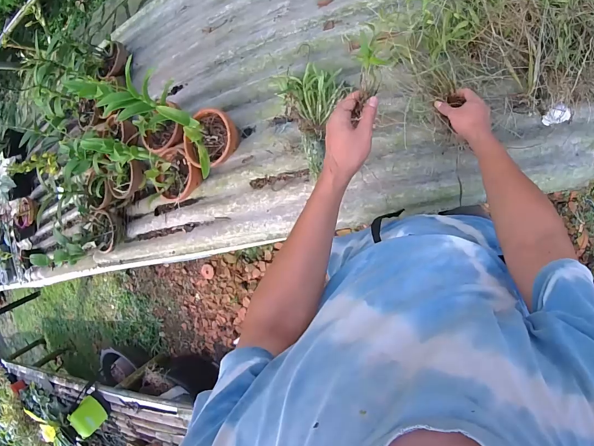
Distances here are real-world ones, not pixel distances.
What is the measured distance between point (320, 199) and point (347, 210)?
1.232 ft

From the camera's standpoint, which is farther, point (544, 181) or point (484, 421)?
point (544, 181)

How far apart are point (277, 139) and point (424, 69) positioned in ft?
1.32

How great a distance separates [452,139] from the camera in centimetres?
65.4

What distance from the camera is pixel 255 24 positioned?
0.82m

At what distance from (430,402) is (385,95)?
692 mm

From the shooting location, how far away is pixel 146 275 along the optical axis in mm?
1878

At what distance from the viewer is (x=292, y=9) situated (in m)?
0.77

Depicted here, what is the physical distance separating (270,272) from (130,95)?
537mm

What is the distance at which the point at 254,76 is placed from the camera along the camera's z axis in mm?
850

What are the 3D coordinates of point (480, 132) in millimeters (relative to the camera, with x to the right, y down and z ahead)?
(299, -152, 487)

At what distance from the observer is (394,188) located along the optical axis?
775 millimetres

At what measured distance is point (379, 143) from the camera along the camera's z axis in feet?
2.54

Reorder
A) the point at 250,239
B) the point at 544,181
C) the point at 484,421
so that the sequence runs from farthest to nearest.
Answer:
the point at 250,239 → the point at 544,181 → the point at 484,421

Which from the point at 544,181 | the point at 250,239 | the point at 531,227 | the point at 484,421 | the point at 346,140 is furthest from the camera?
the point at 250,239

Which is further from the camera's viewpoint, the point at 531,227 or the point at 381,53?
the point at 381,53

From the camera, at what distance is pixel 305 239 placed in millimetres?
443

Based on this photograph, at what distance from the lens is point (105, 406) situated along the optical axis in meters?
1.42

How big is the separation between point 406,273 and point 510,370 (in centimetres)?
18.1

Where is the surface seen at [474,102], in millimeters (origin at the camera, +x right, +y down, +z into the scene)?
(314, -221, 521)

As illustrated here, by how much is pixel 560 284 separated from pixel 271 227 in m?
0.74

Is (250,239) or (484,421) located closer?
(484,421)

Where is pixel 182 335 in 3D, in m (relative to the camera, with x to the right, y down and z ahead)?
(-0.701, 0.665, 1.877)
